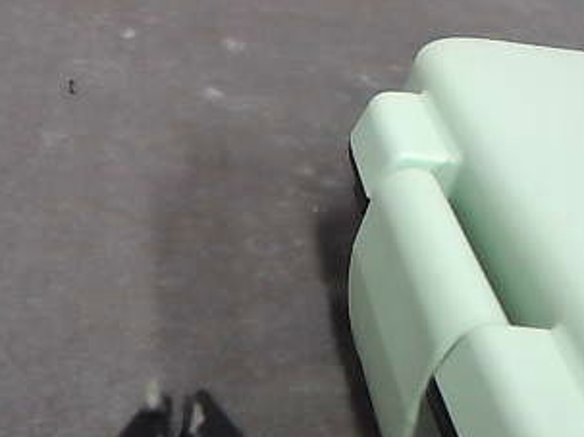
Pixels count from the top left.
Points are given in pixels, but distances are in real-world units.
How distant is the spot at pixel x=361, y=231 from the spot at pixel x=164, y=66? -> ~23.1 centimetres
depth of the spot at pixel x=290, y=64 -> ~52.1 centimetres
whats closer to the camera the spot at pixel x=411, y=104 or the spot at pixel x=164, y=66 -> The spot at pixel x=411, y=104
What's the straight distance from the spot at pixel x=112, y=77 over to the spot at pixel x=172, y=205? -> ~12.3 centimetres
Tell me the distance from the camera to the spot at pixel x=172, y=205. -> ~37.3 centimetres
Tell me the distance between the spot at pixel x=290, y=64 and the spot at pixel x=527, y=25. -> ~21.7 centimetres
When you look at this picture and think about how far things are from the camera, which would you say is nearer, the spot at pixel x=112, y=77 or the spot at pixel x=527, y=25? -> The spot at pixel x=112, y=77
